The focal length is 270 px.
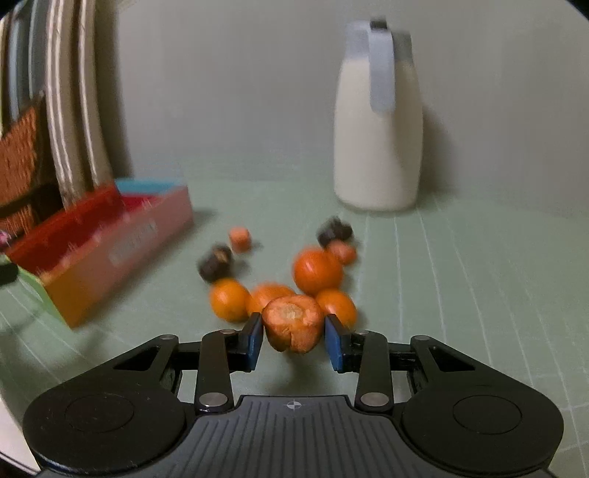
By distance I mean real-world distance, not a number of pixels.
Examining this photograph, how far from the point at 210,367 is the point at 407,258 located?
0.251 meters

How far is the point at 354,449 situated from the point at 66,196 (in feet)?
2.893

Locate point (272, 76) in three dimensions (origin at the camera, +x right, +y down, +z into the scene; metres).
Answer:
(-0.036, -0.337, 0.443)

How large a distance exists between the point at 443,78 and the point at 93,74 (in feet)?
2.670

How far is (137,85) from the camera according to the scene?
526 millimetres

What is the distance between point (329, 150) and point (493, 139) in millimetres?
317

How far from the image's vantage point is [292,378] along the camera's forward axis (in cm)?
16.7

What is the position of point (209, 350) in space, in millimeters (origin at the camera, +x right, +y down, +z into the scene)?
(-26, 31, 83)

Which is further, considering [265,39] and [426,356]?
[265,39]

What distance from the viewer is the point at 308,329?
128 mm

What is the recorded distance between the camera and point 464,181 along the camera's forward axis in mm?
425

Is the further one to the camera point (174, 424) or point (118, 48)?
point (118, 48)

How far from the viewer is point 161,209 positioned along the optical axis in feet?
0.997

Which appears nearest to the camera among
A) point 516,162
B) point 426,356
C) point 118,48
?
point 426,356

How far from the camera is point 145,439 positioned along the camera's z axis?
0.129 ft

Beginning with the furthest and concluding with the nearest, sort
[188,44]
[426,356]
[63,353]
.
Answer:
[188,44] → [63,353] → [426,356]

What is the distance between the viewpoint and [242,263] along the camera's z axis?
0.281 metres

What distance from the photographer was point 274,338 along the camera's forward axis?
0.129 meters

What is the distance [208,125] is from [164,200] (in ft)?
1.041

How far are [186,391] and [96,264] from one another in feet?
0.518

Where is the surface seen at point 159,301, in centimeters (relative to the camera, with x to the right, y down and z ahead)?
(-12.3, 4.4, 23.4)

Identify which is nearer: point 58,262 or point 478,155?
point 58,262

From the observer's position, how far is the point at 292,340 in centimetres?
12.7
